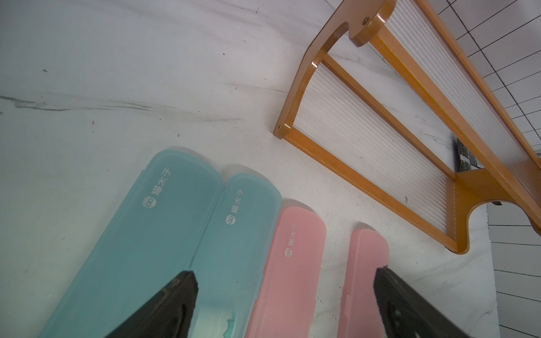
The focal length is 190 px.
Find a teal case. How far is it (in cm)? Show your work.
Location: (228, 265)
Edge pixels: (197, 250), (264, 267)
Apparent size = sqrt((264 - 197)**2 + (267 - 250)**2) = 69 px
Physical size ~ 7.5 cm
Distance = focal length * physical size / apparent size = 190 * 7.5 / 69 = 20.7 cm
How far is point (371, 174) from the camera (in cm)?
34.9
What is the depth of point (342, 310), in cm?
26.8
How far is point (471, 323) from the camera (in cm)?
43.8
